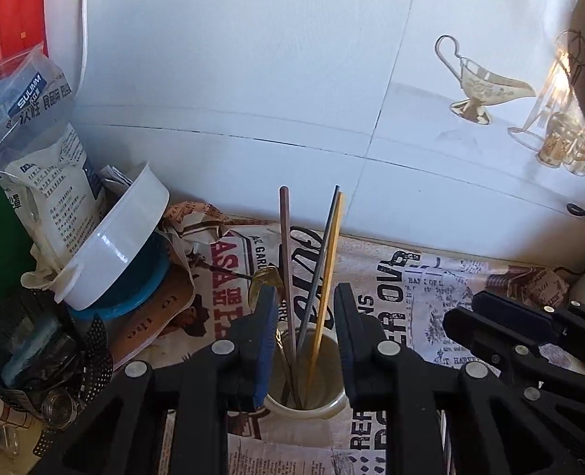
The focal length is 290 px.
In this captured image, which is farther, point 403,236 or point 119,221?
point 403,236

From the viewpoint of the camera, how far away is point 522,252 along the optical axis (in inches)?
15.14

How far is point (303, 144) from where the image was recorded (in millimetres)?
306

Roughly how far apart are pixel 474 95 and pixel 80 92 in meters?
0.47

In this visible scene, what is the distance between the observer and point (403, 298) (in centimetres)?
39.5

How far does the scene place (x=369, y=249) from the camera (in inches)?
14.51

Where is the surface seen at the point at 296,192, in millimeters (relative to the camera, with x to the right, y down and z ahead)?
(5, -56, 358)

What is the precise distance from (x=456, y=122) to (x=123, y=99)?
0.38m

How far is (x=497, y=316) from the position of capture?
0.13m

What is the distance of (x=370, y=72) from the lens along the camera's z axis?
235mm

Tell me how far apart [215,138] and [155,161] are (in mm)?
98

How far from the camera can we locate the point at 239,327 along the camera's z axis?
94mm

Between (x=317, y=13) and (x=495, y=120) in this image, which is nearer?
(x=317, y=13)

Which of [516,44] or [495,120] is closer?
[516,44]

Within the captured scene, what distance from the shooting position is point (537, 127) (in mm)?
230

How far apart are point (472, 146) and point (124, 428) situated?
36.0cm

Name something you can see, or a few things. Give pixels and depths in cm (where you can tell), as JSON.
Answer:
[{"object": "newspaper-print cloth", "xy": [425, 308], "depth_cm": 38.6}, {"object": "gold spoon", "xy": [265, 282]}]

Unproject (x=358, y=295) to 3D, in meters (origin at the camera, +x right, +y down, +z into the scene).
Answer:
(0.091, 0.081, 0.391)
